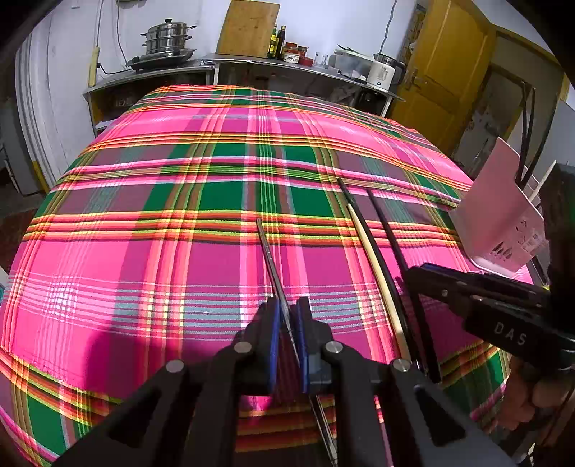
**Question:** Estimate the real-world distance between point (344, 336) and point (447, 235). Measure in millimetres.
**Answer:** roughly 193 mm

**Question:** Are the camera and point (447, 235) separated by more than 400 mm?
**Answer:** no

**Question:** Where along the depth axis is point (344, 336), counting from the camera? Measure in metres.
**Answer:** roughly 0.122 m

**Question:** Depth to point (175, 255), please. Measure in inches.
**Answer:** roughly 5.2 in

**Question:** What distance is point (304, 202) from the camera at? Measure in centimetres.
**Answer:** roughly 18.6 cm

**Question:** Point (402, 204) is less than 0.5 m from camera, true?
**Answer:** yes

